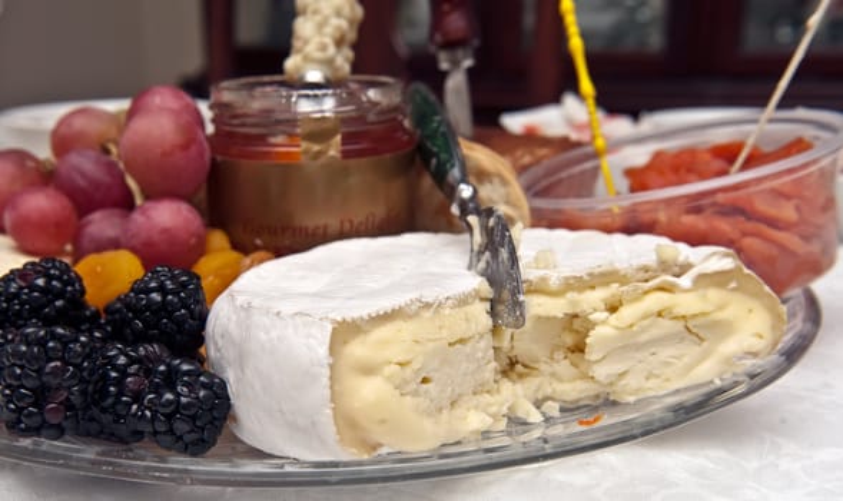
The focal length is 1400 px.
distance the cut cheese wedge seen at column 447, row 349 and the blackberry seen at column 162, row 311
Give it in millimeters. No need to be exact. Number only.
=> 67
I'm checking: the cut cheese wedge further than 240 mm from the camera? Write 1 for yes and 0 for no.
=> 1
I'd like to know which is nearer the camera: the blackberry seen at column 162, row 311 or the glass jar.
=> blackberry
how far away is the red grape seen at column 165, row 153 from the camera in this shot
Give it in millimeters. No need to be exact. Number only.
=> 375
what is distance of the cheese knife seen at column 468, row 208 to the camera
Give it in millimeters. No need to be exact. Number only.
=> 356
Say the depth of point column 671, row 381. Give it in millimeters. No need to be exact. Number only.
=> 335
